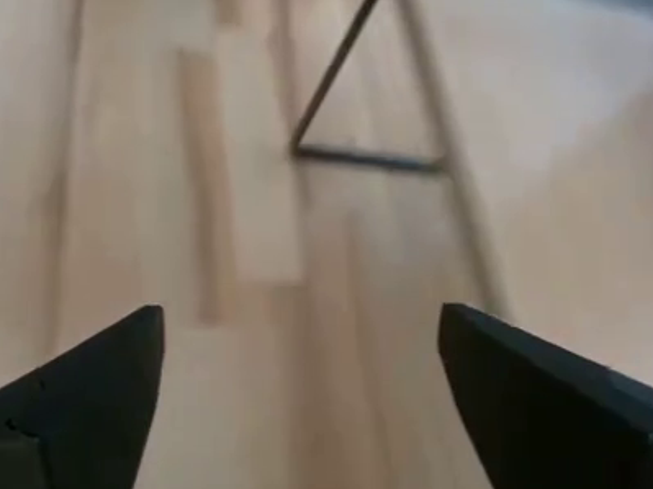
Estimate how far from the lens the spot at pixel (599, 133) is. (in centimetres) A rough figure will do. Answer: It's about 22 cm away.
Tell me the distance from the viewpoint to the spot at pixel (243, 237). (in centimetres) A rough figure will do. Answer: Close to 31 cm.
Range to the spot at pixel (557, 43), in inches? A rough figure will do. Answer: The camera is 10 in from the spot at pixel (557, 43).
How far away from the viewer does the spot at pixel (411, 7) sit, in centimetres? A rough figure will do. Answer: 22 cm, roughly.
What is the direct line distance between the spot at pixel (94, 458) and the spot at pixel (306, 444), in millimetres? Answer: Approximately 211 mm.
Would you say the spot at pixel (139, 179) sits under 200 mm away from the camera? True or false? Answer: false
